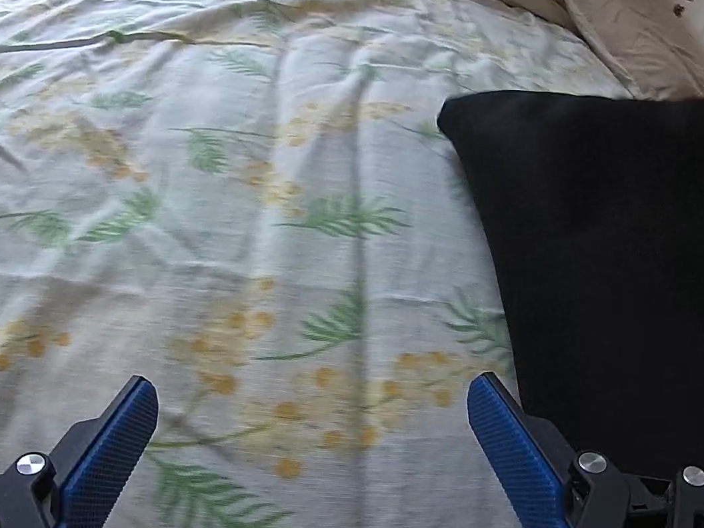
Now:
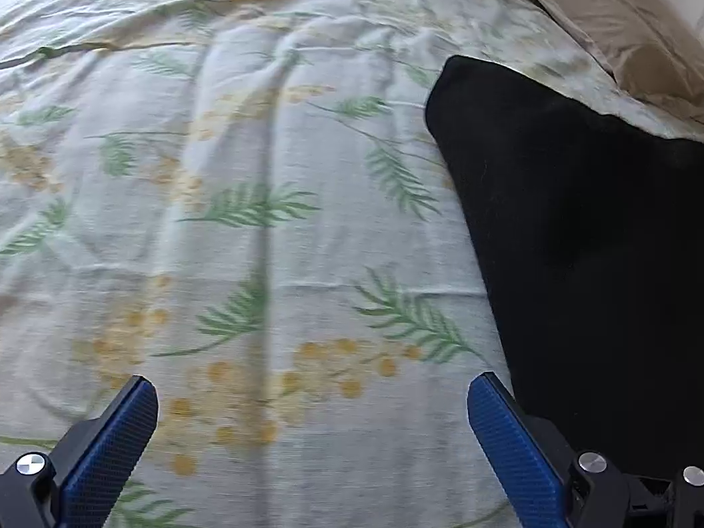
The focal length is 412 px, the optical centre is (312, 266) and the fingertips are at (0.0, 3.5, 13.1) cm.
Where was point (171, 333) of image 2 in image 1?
[275, 337]
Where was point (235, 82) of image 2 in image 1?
[317, 91]
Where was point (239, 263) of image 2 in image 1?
[338, 272]
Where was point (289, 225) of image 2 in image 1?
[381, 239]
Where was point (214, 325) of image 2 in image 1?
[318, 332]
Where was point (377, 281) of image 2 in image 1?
[463, 299]
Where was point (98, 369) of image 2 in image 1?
[197, 369]
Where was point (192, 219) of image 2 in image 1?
[291, 225]
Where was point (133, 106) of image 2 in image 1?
[216, 102]
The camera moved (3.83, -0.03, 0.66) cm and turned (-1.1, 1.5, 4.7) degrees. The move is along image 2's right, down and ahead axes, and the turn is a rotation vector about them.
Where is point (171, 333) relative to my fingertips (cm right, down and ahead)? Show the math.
Match in image 1: (275, 337)
Lens distortion: too large to triangulate
Depth by eye ~ 15.1 cm
Right of the camera ~ -5.4 cm
Down from the camera ~ 2.6 cm
From the fingertips = (right, down, depth) - fingertips = (-5.4, 2.6, 15.1) - (0.0, 3.5, 13.1) = (-5.4, -0.9, 2.0) cm
Between the fingers? no
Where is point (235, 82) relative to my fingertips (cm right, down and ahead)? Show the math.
Match in image 1: (317, 91)
Lens distortion: too large to triangulate
Depth by eye ~ 25.6 cm
Right of the camera ~ -5.2 cm
Down from the camera ~ -12.5 cm
From the fingertips = (right, down, depth) - fingertips = (-5.2, -12.5, 25.6) - (0.0, 3.5, 13.1) = (-5.2, -16.0, 12.5) cm
Between the fingers? no
